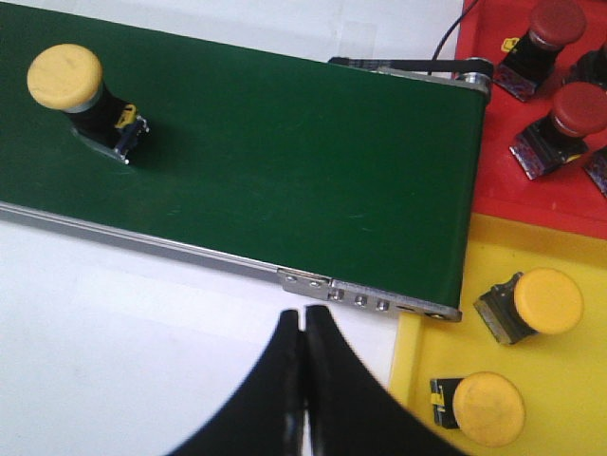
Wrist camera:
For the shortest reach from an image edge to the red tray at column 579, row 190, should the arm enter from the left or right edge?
right

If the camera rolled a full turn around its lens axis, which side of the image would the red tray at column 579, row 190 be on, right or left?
right

